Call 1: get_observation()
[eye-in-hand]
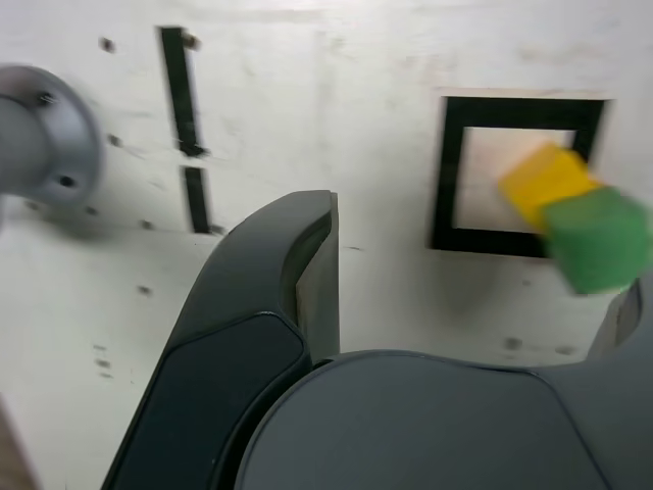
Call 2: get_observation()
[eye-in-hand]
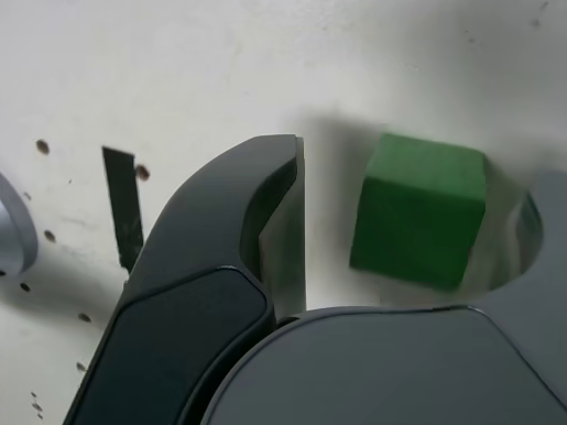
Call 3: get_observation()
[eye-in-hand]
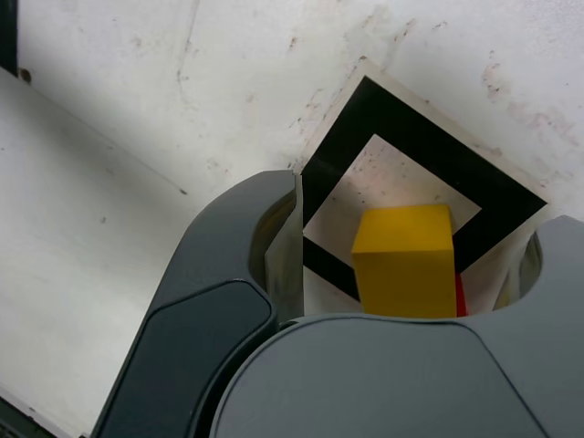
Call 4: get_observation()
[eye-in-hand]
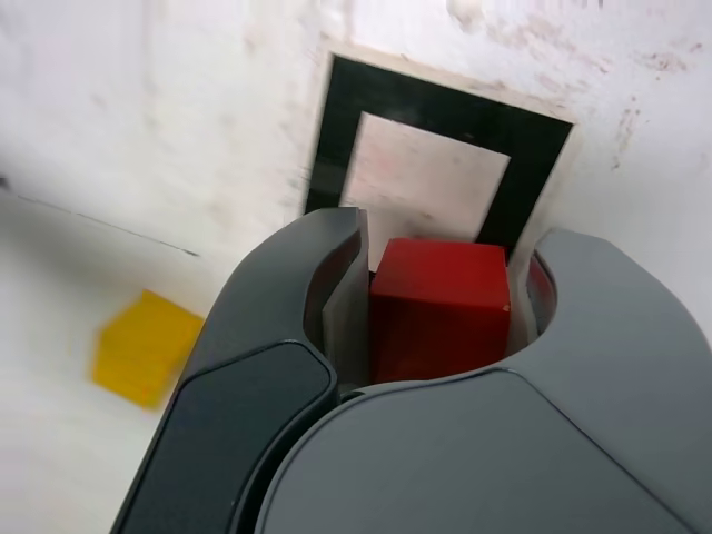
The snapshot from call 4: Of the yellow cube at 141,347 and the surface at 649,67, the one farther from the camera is the yellow cube at 141,347.
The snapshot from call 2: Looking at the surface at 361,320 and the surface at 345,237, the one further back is the surface at 345,237.
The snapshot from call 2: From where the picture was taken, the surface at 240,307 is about 7.2 centimetres away.
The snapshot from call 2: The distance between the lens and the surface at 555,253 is 7.3 centimetres.
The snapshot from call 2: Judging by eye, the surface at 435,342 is 6.1 centimetres from the camera.
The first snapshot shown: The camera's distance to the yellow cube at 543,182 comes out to 24.0 centimetres.
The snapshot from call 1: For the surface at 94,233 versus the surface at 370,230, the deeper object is the surface at 94,233.
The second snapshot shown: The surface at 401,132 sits 16.2 centimetres from the camera.
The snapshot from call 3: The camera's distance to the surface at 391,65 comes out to 14.6 centimetres.
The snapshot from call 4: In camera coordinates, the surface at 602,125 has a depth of 16.2 centimetres.
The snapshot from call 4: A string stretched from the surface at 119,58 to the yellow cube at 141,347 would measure 13.7 centimetres.
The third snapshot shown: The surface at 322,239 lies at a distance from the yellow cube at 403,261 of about 6.4 centimetres.
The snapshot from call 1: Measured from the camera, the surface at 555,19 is 22.2 centimetres away.
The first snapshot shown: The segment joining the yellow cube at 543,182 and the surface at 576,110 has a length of 4.7 centimetres.
